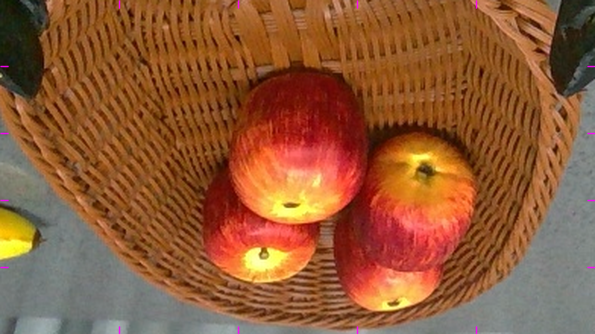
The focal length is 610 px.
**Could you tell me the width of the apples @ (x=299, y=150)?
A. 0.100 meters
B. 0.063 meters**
B

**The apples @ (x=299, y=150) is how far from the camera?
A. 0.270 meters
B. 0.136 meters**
A

